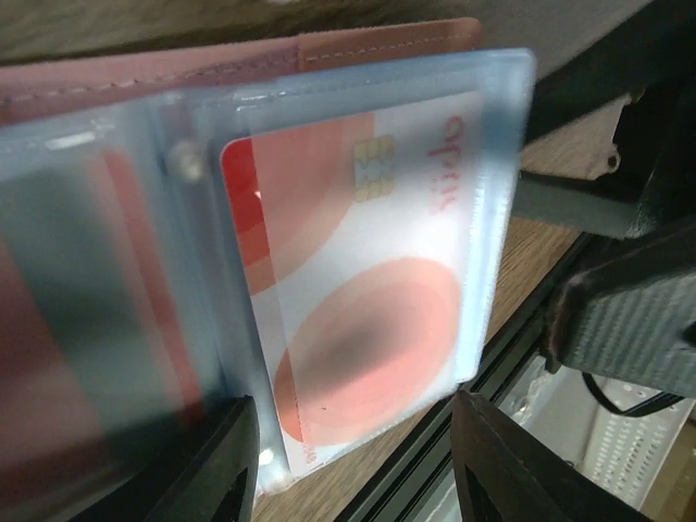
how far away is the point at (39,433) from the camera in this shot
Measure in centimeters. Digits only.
6.4
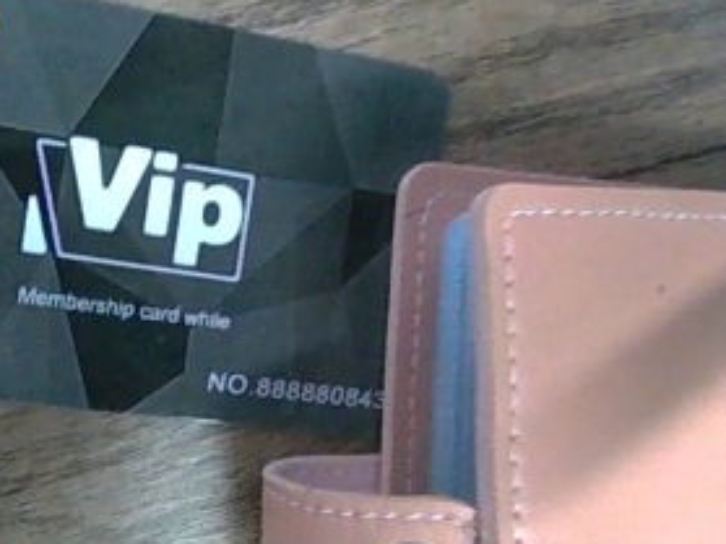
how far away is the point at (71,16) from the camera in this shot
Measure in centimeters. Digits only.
13.0
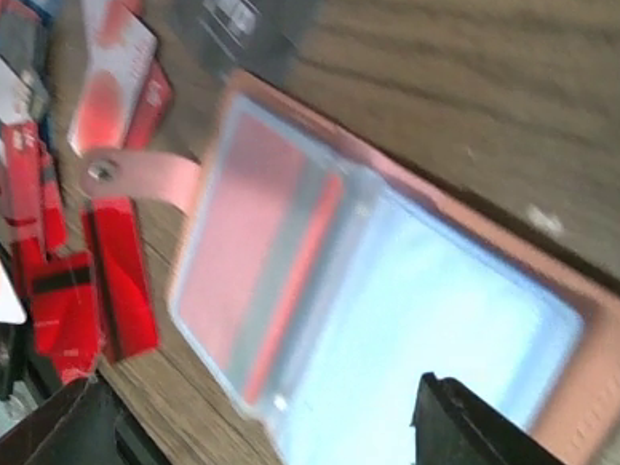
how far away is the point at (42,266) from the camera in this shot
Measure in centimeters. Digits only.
36.2
